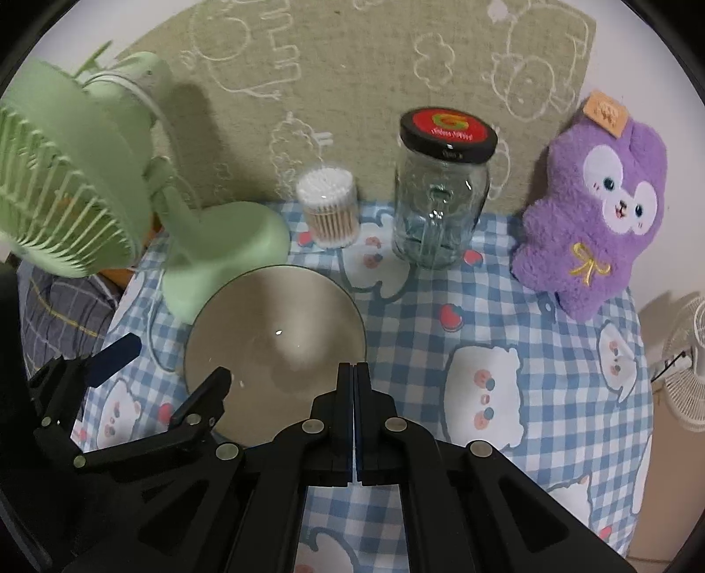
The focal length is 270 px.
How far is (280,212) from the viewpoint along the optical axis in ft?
1.050

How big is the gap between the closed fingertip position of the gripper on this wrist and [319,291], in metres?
0.077

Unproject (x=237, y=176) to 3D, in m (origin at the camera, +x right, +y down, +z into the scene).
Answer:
(-0.146, -0.163, 0.303)

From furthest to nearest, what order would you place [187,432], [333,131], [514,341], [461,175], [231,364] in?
1. [333,131]
2. [514,341]
3. [231,364]
4. [461,175]
5. [187,432]

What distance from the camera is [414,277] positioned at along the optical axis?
258 mm

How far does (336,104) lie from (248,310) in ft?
0.675

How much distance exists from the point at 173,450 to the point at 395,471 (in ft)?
0.287

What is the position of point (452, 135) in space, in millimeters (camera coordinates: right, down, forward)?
(67, -110, 145)

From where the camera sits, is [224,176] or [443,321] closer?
[443,321]

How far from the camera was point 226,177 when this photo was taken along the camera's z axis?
1.000 ft

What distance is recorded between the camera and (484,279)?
0.249 m

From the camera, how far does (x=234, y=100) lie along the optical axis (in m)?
0.205

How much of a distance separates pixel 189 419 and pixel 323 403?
0.065 metres

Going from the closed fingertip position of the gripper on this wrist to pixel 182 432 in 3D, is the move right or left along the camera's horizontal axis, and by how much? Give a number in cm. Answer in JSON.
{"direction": "left", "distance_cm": 7.4}

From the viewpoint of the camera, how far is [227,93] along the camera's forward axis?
197 millimetres

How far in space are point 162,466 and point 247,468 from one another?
2.10 inches

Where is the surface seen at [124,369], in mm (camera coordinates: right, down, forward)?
(-273, 81, 236)

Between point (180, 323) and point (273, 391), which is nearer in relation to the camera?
point (273, 391)

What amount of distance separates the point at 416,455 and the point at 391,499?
151 millimetres

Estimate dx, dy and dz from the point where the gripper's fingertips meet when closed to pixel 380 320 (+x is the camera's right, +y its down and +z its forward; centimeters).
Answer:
(2.5, -2.1, 11.1)

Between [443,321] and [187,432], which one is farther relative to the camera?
[443,321]

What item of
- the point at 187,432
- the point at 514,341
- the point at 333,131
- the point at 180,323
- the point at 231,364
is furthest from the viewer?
the point at 180,323

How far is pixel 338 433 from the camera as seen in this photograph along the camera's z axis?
3.00 inches

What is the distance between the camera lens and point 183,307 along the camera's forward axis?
0.253m

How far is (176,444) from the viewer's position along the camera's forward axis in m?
0.084

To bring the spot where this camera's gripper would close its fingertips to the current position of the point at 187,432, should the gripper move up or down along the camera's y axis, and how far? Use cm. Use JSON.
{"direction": "down", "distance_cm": 1.9}

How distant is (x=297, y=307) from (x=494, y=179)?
24.5cm
